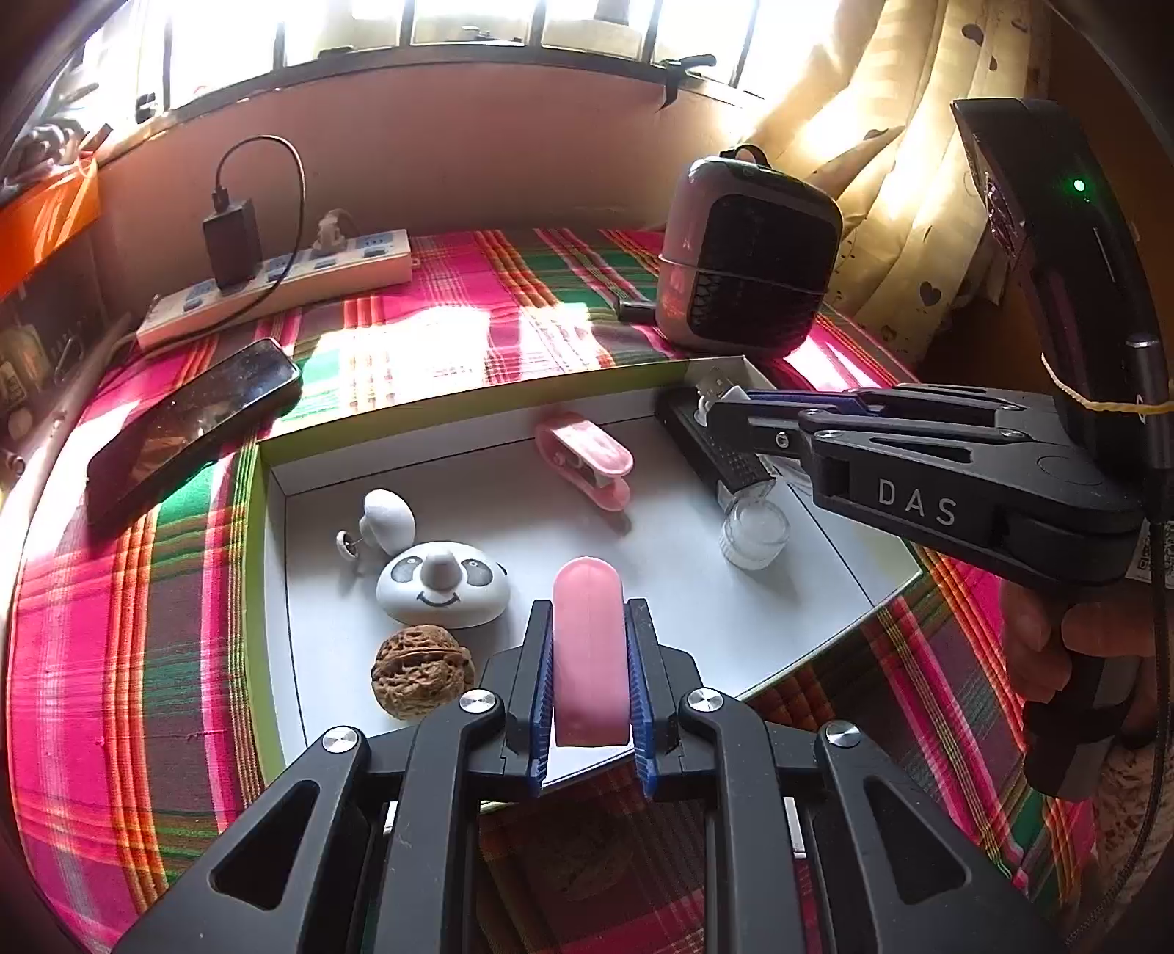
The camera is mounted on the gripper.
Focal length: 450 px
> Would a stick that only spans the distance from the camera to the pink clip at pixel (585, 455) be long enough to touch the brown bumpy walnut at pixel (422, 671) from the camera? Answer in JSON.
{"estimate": "yes"}
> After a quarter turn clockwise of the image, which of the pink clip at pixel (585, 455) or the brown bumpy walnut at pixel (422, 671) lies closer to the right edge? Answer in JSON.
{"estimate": "the pink clip"}
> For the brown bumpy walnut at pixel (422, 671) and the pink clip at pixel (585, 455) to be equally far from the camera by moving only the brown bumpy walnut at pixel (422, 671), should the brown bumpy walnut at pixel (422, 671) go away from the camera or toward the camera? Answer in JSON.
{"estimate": "away from the camera"}
